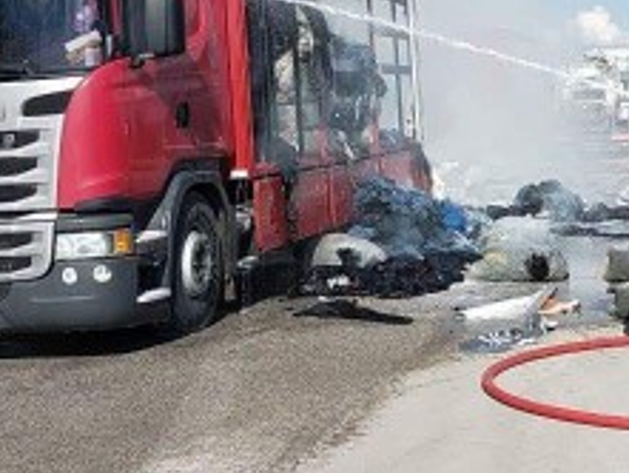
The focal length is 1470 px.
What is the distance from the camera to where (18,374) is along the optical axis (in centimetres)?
878

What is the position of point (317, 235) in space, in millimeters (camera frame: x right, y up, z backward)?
(26, 14, -12186)

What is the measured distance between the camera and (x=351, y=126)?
13077mm

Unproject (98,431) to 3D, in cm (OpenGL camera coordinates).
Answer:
(-102, -92, -705)

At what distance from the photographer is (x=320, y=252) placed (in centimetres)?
1185

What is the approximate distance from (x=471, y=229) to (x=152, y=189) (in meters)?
5.32

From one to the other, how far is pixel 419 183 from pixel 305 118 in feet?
11.8

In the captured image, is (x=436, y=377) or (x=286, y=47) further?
(x=286, y=47)

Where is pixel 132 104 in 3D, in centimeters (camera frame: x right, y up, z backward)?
(-109, 80, -887)

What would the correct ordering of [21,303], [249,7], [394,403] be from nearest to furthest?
1. [394,403]
2. [21,303]
3. [249,7]

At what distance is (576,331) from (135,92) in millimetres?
3241

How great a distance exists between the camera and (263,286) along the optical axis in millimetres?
12491

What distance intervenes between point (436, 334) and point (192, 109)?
7.16ft

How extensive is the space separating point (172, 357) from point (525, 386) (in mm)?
2379

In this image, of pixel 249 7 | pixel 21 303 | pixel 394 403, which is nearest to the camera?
pixel 394 403

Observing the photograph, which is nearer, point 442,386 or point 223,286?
point 442,386

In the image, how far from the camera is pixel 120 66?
874 centimetres

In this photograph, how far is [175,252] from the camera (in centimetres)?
944

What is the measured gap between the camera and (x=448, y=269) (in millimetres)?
11863

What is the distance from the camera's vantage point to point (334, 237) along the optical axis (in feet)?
39.5

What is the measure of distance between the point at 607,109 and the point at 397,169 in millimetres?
15556

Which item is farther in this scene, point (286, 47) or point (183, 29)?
point (286, 47)

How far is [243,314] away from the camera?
429 inches
